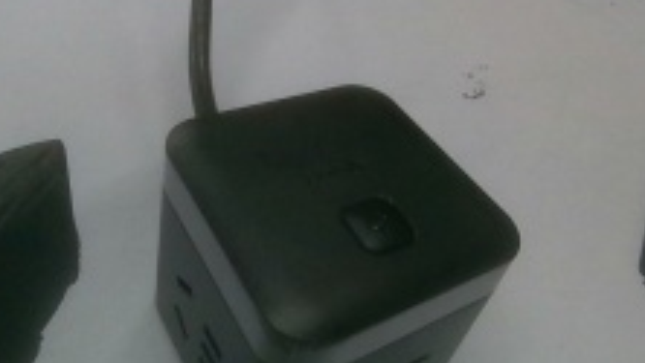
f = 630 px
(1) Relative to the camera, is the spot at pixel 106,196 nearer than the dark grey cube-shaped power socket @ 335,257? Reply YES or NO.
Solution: NO
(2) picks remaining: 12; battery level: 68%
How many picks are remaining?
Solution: There are 12 picks remaining.
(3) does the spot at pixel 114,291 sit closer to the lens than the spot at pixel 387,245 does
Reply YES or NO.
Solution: NO
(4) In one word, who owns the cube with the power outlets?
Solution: Unknown
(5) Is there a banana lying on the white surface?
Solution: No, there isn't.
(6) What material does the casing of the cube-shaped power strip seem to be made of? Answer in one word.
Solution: Plastic
